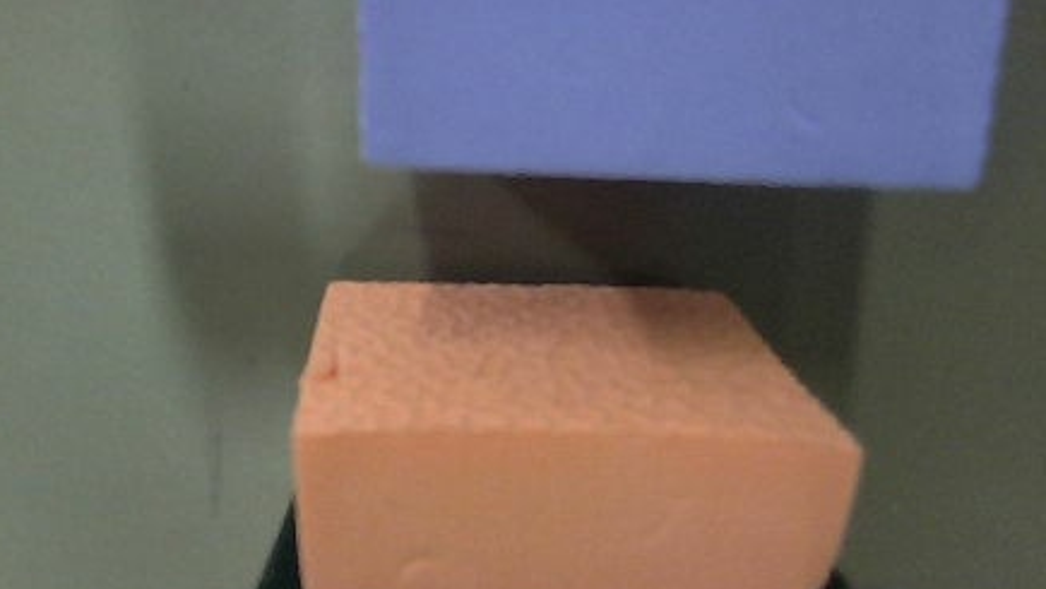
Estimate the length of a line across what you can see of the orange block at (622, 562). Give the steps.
Physical size ≈ 5.4 cm
Edge pixels: (301, 562), (833, 562)
Size in pixels = 833 − 301 = 532 px
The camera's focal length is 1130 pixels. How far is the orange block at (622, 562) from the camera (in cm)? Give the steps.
Depth = focal length × physical size ÷ size in pixels = 1130 × 5.4 ÷ 532 = 11.5 cm
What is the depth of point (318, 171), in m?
0.174
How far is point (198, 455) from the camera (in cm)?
18.6
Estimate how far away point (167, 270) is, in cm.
17.9
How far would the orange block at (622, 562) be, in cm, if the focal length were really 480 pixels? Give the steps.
Depth = focal length × physical size ÷ size in pixels = 480 × 5.4 ÷ 532 = 4.9 cm
